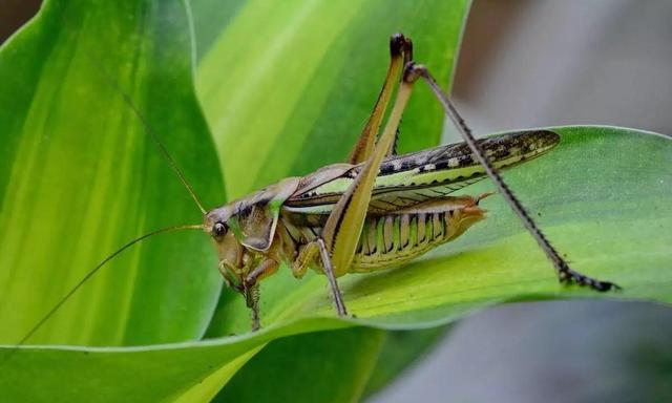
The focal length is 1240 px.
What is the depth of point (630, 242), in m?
0.098
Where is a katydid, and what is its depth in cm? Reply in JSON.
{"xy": [363, 202], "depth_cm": 12.1}
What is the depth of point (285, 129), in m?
0.130
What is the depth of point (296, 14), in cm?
13.3
